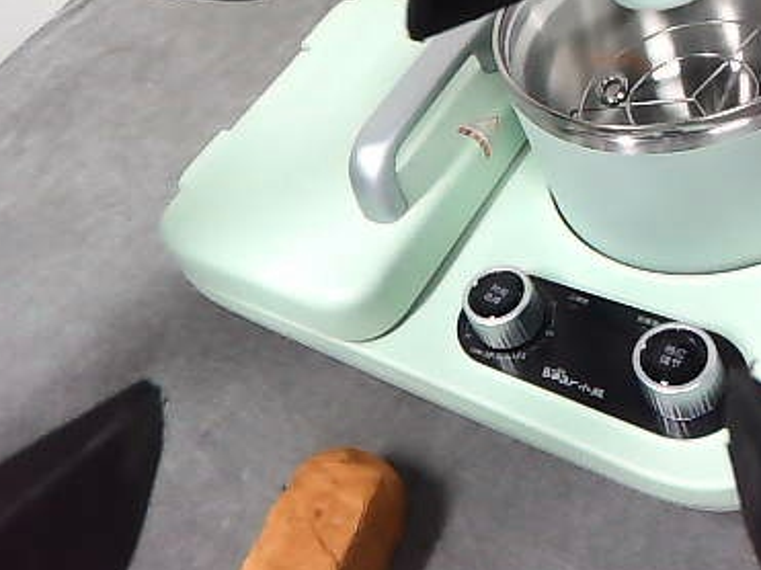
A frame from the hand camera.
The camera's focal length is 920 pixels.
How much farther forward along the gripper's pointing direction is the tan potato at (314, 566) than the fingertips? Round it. 8 in
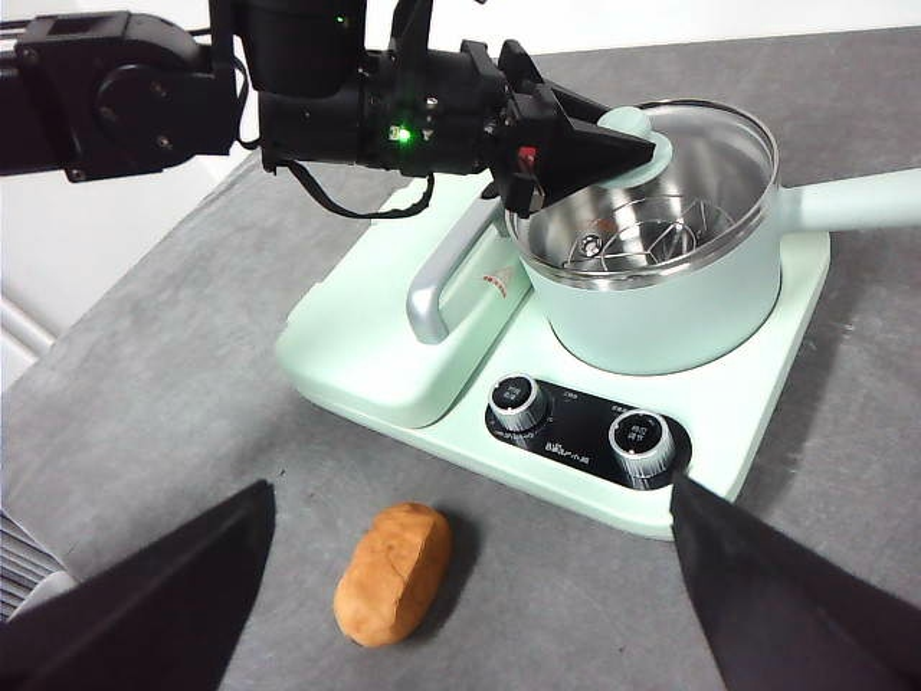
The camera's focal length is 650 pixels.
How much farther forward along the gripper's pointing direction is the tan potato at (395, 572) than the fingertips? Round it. 8 in
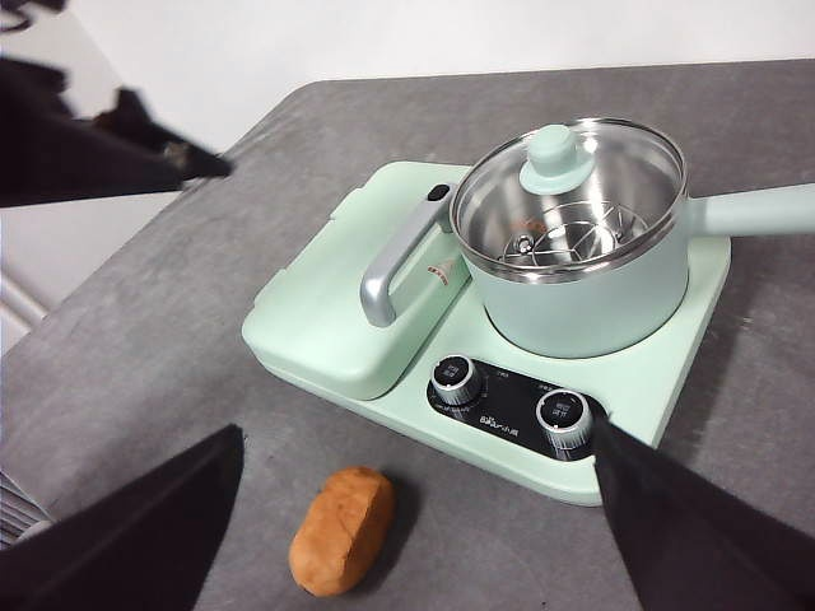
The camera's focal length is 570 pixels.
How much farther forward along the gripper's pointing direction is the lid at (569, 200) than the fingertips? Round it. 11 in
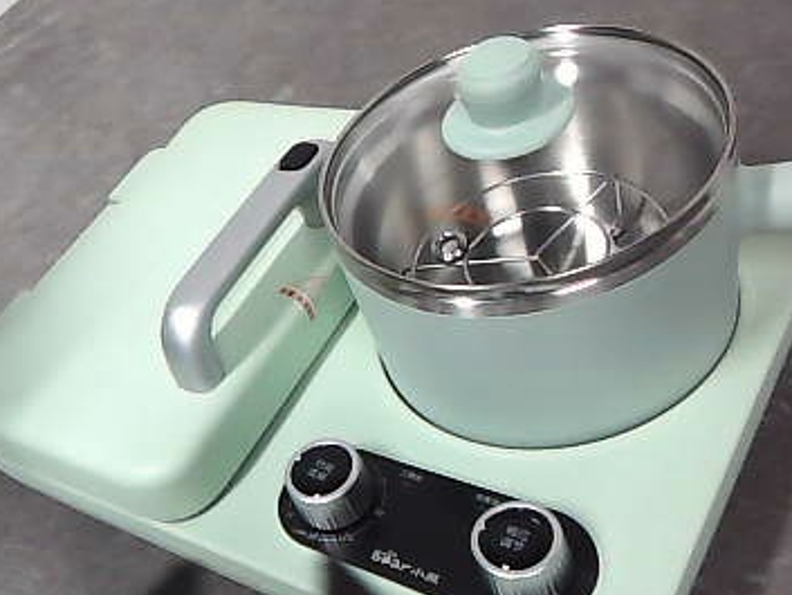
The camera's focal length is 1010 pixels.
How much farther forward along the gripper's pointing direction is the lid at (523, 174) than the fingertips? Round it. 11 in
